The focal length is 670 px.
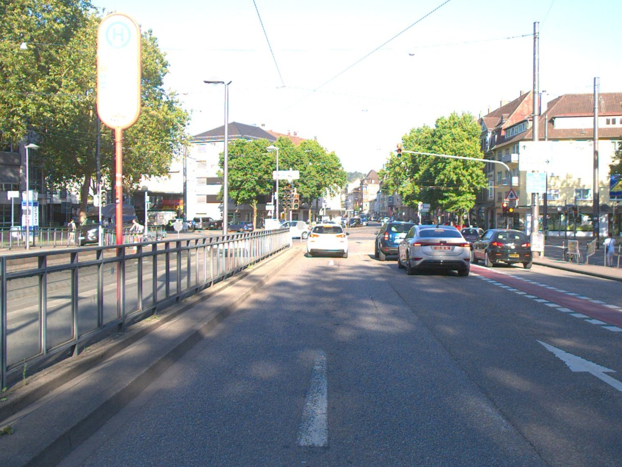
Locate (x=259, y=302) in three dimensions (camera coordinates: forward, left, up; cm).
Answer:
(1283, 97, -125)

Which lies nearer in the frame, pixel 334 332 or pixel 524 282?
pixel 334 332

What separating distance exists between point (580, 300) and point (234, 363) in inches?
364

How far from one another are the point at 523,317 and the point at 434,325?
76.4 inches

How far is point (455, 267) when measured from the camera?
1984cm

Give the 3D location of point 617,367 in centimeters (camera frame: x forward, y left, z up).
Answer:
(725, -340, -142)

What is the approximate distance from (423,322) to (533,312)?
8.46 feet

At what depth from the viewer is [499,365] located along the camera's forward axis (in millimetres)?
7364

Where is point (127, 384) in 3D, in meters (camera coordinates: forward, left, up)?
(5.90, 1.59, -1.24)

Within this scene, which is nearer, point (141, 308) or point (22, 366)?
point (22, 366)

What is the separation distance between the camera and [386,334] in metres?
9.41

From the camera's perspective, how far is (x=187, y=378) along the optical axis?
21.8 ft

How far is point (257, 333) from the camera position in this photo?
30.6 feet

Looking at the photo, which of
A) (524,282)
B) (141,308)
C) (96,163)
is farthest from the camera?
(96,163)

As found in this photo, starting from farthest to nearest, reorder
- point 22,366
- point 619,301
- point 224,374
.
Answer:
point 619,301 > point 224,374 > point 22,366

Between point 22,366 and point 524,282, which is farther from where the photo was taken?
point 524,282

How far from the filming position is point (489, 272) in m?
21.4

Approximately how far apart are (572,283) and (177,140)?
181ft

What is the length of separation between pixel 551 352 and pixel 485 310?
12.7ft

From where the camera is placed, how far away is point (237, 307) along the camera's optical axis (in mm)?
11953

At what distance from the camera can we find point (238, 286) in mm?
14606

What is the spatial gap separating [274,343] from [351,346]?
0.98 metres

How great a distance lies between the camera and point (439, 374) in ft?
22.4
